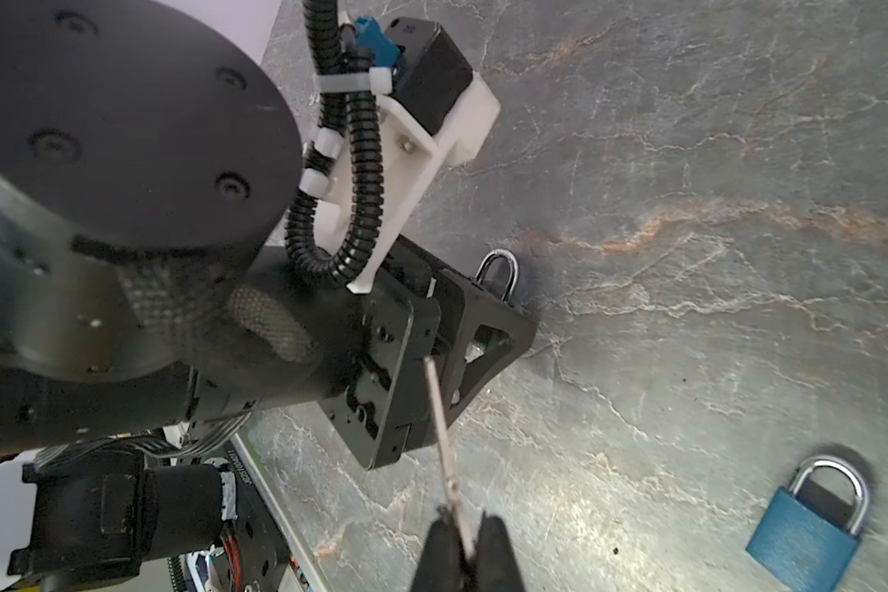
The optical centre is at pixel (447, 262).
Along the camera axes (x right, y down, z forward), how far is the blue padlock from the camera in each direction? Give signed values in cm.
(11.1, 8.9, 16.7)
